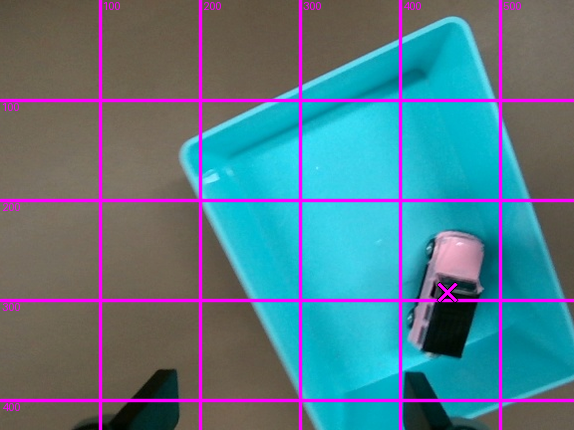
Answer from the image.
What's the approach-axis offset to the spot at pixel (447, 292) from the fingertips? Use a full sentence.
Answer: Projected onto the approach axis, the distance from the fingertips to the spot at pixel (447, 292) comes to 21.0 cm.
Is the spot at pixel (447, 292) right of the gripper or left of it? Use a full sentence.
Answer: Aligning the TCP with the spot at pixel (447, 292) requires a shift to the right.
